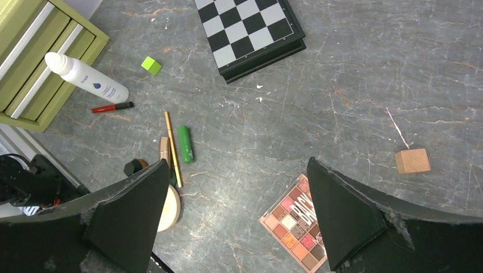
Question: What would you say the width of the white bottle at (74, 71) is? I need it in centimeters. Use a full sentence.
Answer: Measured across, the white bottle at (74, 71) comes to 4.2 centimeters.

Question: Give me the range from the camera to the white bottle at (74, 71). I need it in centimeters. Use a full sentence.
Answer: From where the picture was taken, the white bottle at (74, 71) is about 41.1 centimeters away.

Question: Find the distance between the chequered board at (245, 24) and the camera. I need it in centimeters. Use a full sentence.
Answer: The camera sees the chequered board at (245, 24) at a depth of 44.2 centimeters.

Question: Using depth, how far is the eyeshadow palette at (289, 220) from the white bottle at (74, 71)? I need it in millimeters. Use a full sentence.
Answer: The eyeshadow palette at (289, 220) and the white bottle at (74, 71) sit about 427 millimeters from each other.

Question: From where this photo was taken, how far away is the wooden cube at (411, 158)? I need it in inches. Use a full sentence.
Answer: The range from the camera to the wooden cube at (411, 158) is 12.9 inches.

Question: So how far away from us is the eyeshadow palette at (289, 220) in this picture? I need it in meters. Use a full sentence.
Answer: The range from the camera to the eyeshadow palette at (289, 220) is 0.374 meters.

